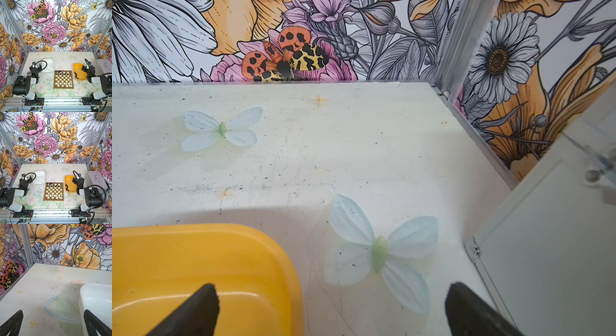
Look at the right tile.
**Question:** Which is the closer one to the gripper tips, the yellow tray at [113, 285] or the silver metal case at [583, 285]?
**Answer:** the silver metal case

